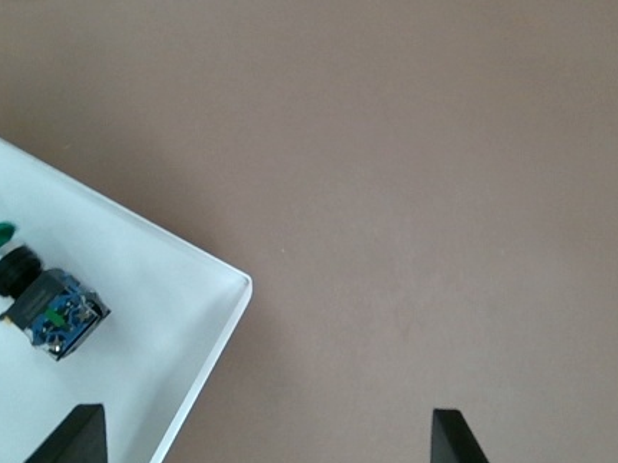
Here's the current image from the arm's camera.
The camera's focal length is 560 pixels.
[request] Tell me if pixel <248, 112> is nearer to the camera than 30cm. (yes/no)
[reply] No.
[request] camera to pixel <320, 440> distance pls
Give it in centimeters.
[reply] About 40.7cm from the camera.
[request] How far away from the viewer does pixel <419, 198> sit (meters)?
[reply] The camera is 0.418m from pixel <419, 198>.
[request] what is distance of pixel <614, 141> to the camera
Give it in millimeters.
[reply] Pixel <614, 141> sits about 428mm away.
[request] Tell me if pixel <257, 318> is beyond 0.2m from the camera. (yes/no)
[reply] Yes.
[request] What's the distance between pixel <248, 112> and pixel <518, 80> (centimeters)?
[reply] Best guess: 20.9cm.
